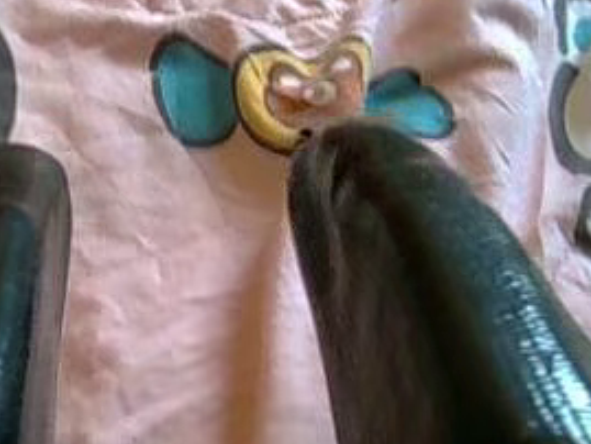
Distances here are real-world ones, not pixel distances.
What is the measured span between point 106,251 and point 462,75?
0.588 feet

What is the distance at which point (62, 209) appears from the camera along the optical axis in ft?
0.296

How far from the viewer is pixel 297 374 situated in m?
0.299

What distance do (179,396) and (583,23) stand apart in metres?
0.275

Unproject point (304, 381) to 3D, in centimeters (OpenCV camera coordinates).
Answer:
(0.2, 5.4, 29.8)

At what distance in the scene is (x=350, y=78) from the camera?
0.390 m

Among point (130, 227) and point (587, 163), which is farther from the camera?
point (587, 163)

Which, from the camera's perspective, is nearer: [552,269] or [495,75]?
[552,269]

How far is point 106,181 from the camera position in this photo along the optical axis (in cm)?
34.0

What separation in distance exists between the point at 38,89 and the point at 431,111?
0.167m

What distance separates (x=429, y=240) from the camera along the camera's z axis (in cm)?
7.3

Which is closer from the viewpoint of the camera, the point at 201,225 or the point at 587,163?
the point at 201,225

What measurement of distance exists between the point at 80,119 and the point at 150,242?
0.201ft

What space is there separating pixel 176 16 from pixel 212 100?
4.8cm

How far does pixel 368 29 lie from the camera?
413 mm

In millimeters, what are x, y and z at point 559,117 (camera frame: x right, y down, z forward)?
(112, -45, 404)

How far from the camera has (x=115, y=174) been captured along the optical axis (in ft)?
1.124

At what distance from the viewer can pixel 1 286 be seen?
0.222ft

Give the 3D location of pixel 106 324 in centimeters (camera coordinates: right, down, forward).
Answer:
(-6.8, 3.7, 30.7)

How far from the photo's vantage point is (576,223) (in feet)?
1.210

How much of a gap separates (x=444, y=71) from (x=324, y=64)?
0.177 ft
